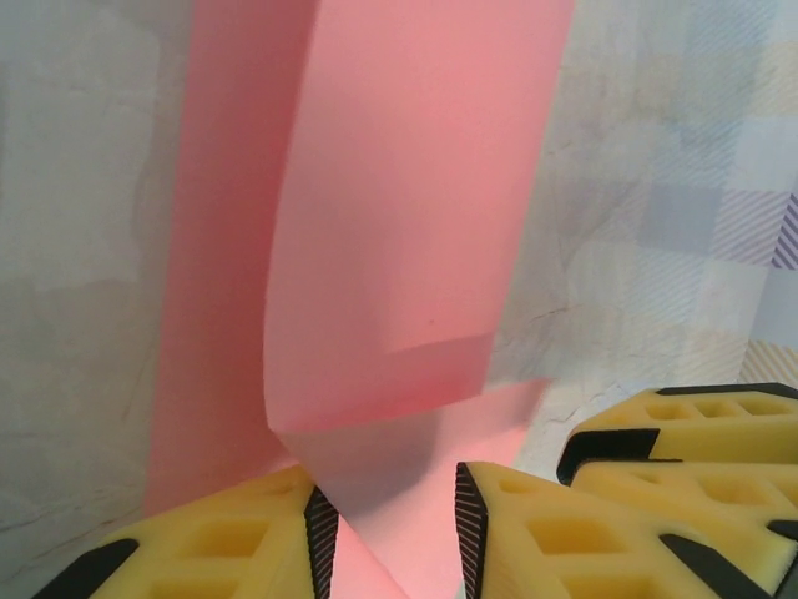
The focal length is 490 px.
I need the distance from the fingertips to the pink paper located at column 413, row 250. (in mm)
=> 50
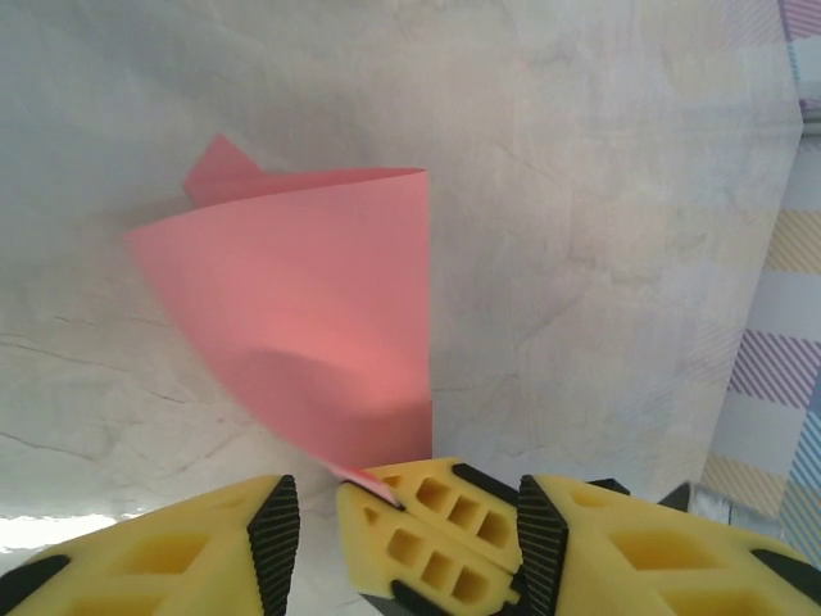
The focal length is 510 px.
I need the distance from the fingertips to the paper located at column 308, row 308. (in mm)
=> 95
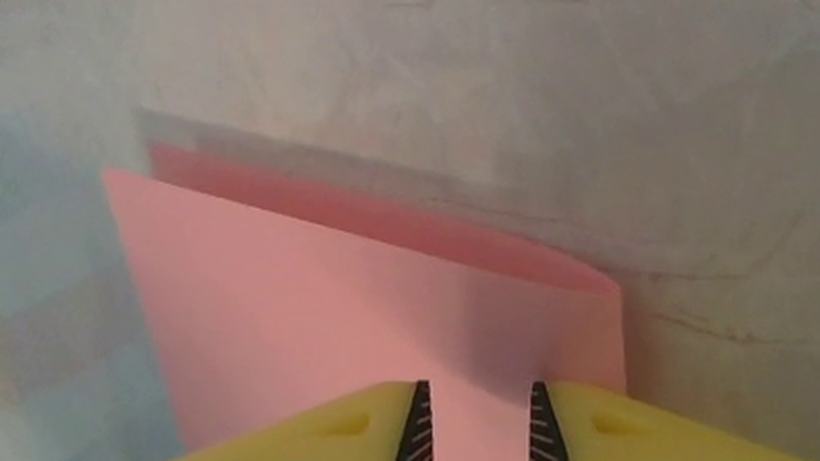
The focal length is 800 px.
I need the distance from the fingertips to the paper located at column 337, row 309. (in mm)
=> 36
